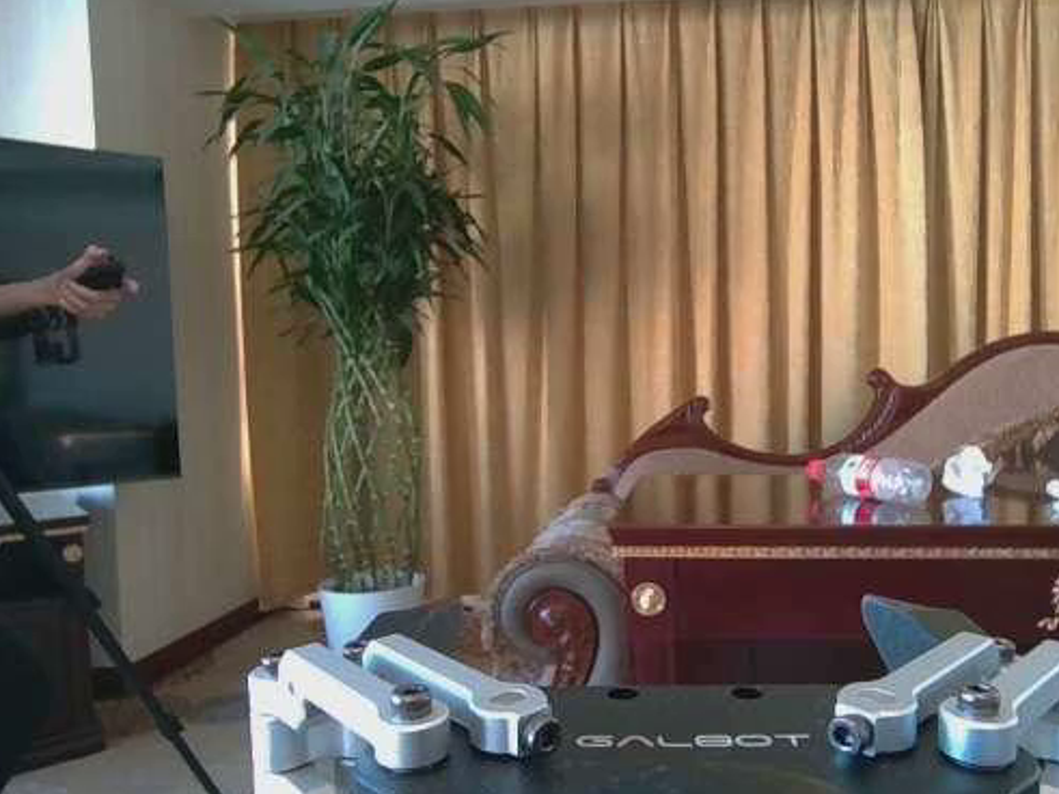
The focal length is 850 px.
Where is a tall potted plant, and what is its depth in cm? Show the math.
Location: (363, 298)
Edge pixels: (323, 491), (365, 14)
Span in pixels = √((365 − 323)² + (491 − 14)²) = 479 px
Physical span ≈ 140.8 cm
Depth = focal length × physical span / span in pixels = 850 × 140.8 / 479 = 249.9 cm
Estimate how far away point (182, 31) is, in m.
2.985
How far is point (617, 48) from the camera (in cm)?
318.0
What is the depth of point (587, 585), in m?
1.795
